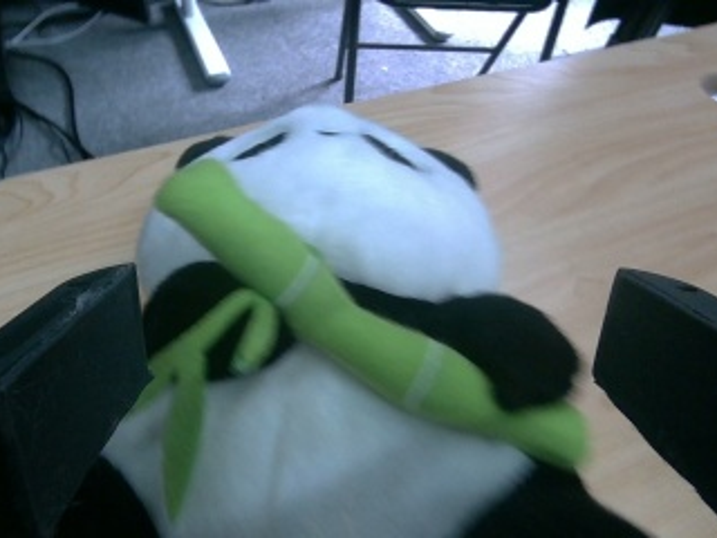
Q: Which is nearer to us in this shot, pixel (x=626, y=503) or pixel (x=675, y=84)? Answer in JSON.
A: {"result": "pixel (x=626, y=503)"}
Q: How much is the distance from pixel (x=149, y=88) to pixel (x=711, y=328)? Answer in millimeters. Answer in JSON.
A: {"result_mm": 1520}
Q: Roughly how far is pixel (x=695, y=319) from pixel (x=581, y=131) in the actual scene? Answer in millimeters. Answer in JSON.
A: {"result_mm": 326}
